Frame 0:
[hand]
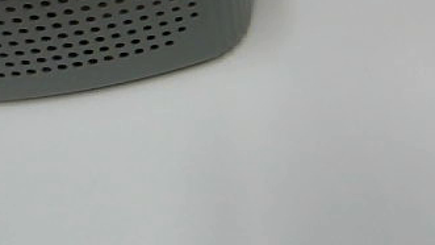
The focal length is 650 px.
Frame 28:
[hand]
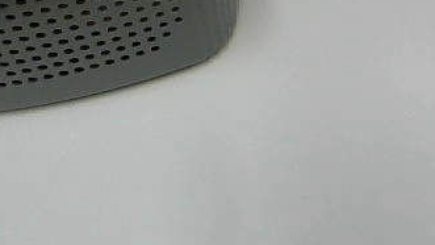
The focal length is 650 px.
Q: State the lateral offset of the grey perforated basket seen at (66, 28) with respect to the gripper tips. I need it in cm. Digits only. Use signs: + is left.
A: 9.6
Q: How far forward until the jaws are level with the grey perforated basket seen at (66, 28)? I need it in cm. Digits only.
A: 26.4
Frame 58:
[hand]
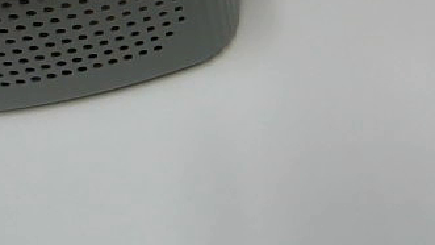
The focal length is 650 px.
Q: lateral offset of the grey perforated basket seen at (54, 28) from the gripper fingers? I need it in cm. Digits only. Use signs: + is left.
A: 10.3
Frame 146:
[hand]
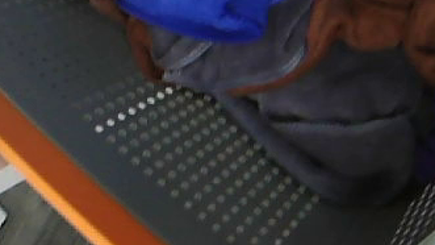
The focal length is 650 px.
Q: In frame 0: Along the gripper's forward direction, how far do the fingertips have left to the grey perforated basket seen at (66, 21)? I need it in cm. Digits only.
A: 26.5
